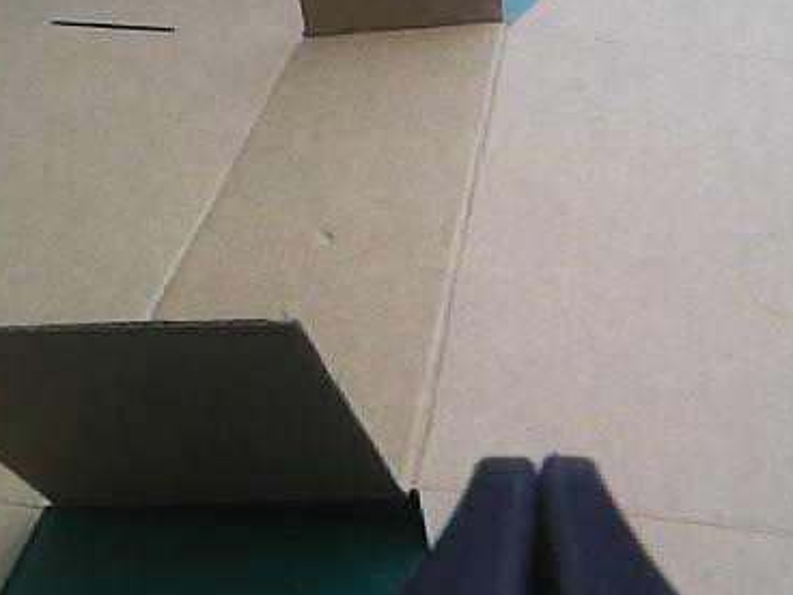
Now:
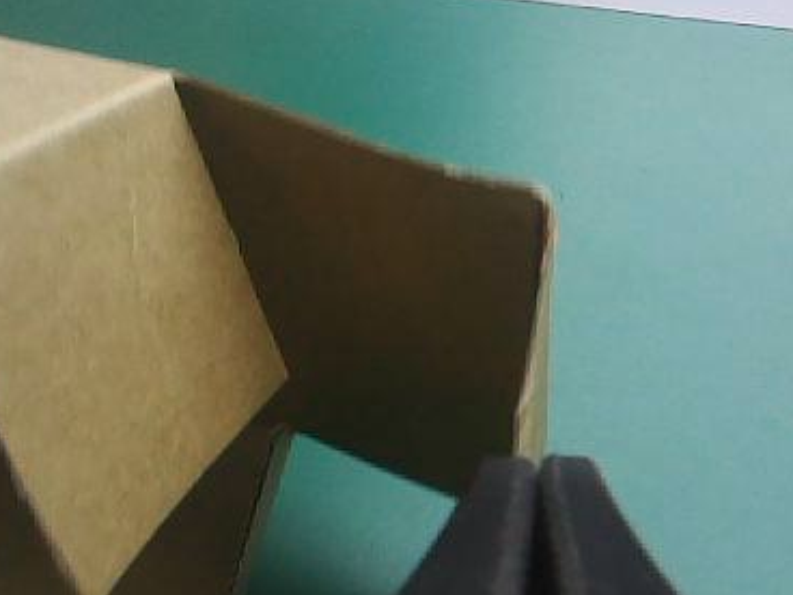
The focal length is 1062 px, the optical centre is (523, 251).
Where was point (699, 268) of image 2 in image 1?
[612, 83]
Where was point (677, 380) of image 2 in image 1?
[593, 183]
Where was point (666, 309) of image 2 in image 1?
[577, 120]
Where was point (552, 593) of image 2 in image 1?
on the gripper
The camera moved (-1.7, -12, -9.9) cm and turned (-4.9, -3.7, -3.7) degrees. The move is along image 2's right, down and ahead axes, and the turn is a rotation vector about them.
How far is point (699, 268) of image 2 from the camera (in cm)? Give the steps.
In image 1: (612, 83)
Lens distortion: small
With the camera's turn undone = (612, 83) rotated by (4.9, 3.7, 3.7) degrees = (698, -5)
Parallax in y = -5 - 268 = -273 px
Pixels from centre = -5 - 251 = -256 px
Depth = (focal length · move down - pixels from centre · move ahead) / parallax = (1062 · (-12) - (-256) · (-9.9)) / (-273) = (-12744 - 2534.4) / (-273) = -15278.4 / (-273) = 56.0 cm
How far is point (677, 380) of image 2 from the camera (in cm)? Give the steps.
In image 1: (593, 183)
Lens distortion: small
With the camera's turn undone = (593, 183) rotated by (4.9, 3.7, 3.7) degrees = (671, 97)
Parallax in y = 97 - 380 = -283 px
Pixels from centre = 97 - 251 = -154 px
Depth = (focal length · move down - pixels from centre · move ahead) / parallax = (1062 · (-12) - (-154) · (-9.9)) / (-283) = (-12744 - 1524.6) / (-283) = -14268.6 / (-283) = 50.4 cm
